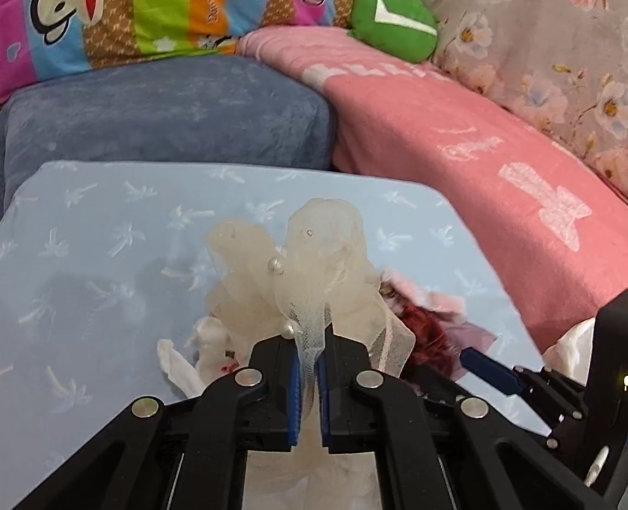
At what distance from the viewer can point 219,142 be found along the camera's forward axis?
1.920ft

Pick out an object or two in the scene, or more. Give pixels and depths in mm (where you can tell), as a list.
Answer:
- dark red scrunchie (420, 329)
- cream tulle (306, 284): 134 mm

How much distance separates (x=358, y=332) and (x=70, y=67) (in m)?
0.857

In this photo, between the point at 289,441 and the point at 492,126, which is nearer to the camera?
the point at 289,441

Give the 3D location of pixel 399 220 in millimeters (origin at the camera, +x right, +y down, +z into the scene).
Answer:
(119, -47, 455)

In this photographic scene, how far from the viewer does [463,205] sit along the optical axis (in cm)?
54.5

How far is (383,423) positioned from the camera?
0.215 feet

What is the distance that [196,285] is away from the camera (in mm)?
311

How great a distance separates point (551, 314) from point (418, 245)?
29.9 centimetres

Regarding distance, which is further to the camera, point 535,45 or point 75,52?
point 535,45

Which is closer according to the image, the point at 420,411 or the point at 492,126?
the point at 420,411

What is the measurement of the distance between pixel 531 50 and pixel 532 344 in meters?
0.984

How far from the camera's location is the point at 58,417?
0.618 ft

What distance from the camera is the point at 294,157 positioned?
0.747 metres

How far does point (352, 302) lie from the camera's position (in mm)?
138

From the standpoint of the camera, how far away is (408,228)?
44.6cm

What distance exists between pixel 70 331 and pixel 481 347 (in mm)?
377

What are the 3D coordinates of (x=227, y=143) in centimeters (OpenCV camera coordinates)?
(-16.4, -21.0, 59.8)
